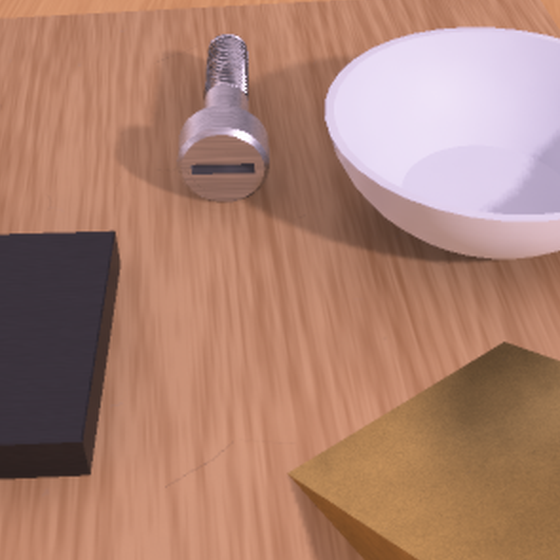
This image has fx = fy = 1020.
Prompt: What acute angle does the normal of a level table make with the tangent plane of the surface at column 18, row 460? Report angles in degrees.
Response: 0 deg

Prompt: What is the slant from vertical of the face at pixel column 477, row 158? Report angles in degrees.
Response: 90 deg

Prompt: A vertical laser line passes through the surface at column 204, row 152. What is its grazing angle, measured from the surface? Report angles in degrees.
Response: 0 deg

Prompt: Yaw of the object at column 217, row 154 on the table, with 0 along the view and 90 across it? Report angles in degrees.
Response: 0 deg

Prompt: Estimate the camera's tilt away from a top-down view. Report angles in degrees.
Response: 48 deg

